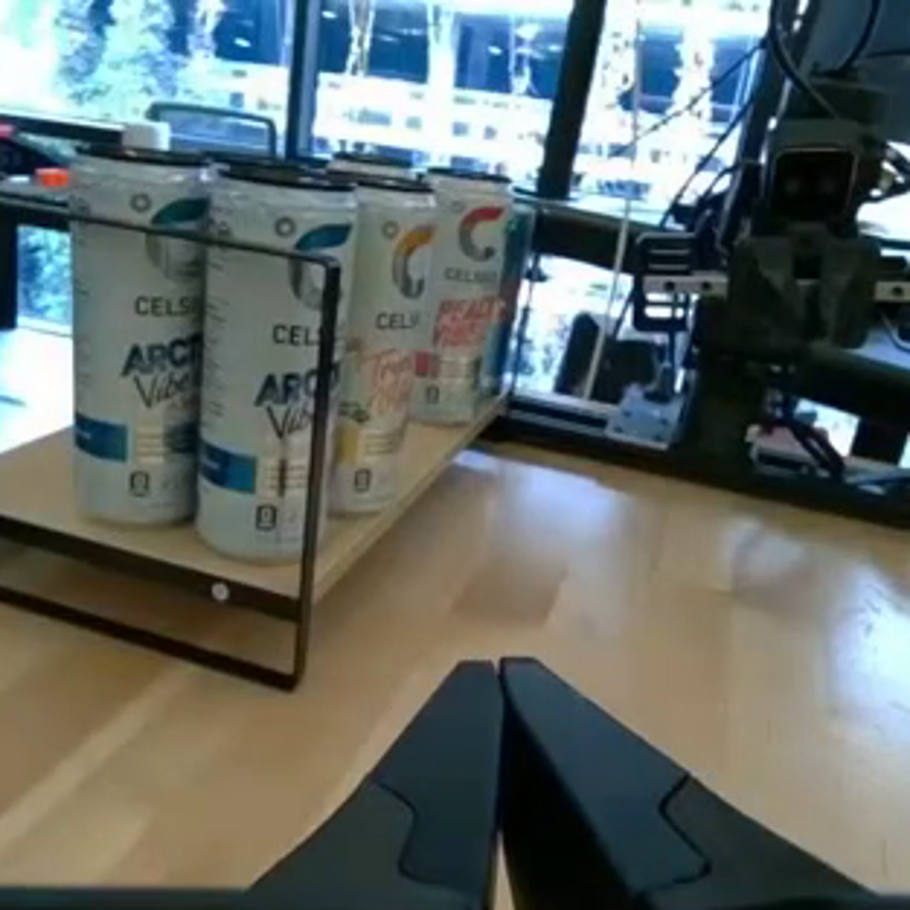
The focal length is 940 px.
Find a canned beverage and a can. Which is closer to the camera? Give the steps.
Canned beverage: pixel (138, 329), depth ≈ 37.6 cm
Can: pixel (388, 318), depth ≈ 42.9 cm
Compare the depths: 37.6 < 42.9
Closer to the camera: canned beverage
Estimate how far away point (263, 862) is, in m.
0.31
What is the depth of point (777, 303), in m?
0.52
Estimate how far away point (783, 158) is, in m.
0.54
